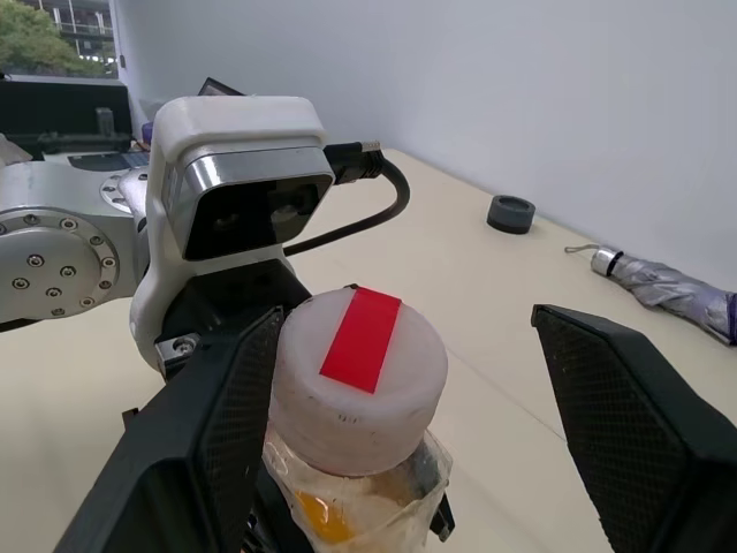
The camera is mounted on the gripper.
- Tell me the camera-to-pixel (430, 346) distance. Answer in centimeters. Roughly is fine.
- 11 cm.
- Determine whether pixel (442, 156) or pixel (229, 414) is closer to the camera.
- Pixel (229, 414).
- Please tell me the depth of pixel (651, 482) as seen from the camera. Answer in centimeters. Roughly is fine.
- 6 cm.
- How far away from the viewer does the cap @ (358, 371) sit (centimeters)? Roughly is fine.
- 10 cm.
